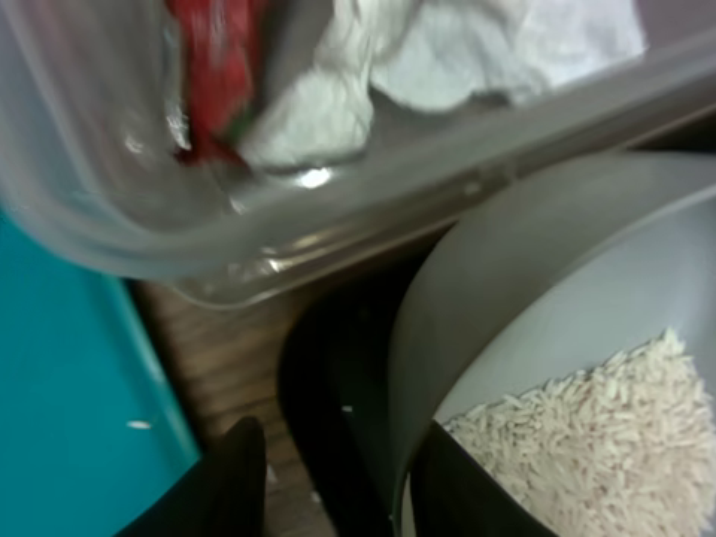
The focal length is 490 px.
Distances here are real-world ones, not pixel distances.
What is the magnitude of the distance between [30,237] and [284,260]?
0.08 meters

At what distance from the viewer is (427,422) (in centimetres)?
9.1

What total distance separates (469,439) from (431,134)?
3.90 inches

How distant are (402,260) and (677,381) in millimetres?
102

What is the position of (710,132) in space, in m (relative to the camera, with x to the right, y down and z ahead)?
(0.121, -0.047, 0.170)

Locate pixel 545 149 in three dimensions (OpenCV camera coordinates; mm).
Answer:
(62, -39, 163)

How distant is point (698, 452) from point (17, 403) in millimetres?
224

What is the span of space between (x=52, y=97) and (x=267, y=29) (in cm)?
7.3

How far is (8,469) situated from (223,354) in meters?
0.08

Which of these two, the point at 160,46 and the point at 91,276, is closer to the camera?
the point at 160,46

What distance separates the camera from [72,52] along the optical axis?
15.1 centimetres

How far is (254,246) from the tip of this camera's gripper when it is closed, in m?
0.08

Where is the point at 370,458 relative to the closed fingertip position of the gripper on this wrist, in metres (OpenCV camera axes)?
(0.009, 0.028, 0.064)

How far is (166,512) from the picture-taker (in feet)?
0.19

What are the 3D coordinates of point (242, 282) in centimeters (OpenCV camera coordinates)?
(-3.8, 0.5, 15.7)

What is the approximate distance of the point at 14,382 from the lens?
15.1 centimetres

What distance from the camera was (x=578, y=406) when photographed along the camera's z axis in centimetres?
16.3

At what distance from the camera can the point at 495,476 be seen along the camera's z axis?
0.16 meters

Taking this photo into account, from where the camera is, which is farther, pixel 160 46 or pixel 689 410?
pixel 689 410

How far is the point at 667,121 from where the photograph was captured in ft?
0.55

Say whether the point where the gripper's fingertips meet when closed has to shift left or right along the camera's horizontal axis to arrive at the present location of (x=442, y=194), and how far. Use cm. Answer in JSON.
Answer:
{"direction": "right", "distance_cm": 3.2}

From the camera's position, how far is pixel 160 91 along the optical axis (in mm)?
117

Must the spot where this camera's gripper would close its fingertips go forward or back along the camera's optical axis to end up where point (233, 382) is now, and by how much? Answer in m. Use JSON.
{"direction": "forward", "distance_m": 0.063}

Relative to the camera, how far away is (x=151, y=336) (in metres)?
0.16
